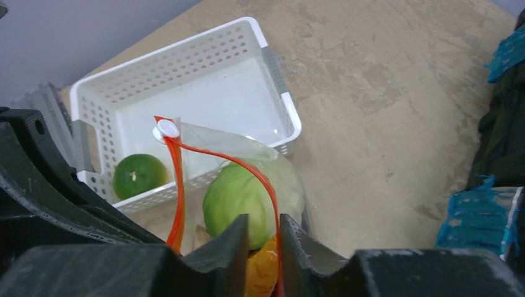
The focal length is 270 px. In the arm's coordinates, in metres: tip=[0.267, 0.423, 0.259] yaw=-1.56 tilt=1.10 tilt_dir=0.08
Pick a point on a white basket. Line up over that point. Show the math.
White basket: pixel (207, 80)
Going straight down, the gripper lands at: (286, 239)
Offset right in the picture ≈ -0.127 m
Offset up in the picture ≈ 0.262 m
Picture right, in the arm's axes = (cos(yaw), sin(yaw)) = (cos(-1.56), sin(-1.56)) = (0.011, -1.000)
Picture up, in the arm's axes = (-sin(yaw), cos(yaw)) = (1.000, 0.011)
Move = offset right · picture right + offset up · picture up = -0.127 · (0.011, -1.000) + 0.262 · (1.000, 0.011) = (0.261, 0.130) m
Target = tip + move = (0.267, 0.423) + (0.261, 0.130) = (0.528, 0.553) m
Length of the move = √(0.261² + 0.130²) = 0.292 m
Lined up already (within 0.02 m)? 0.292 ≥ 0.02, so no
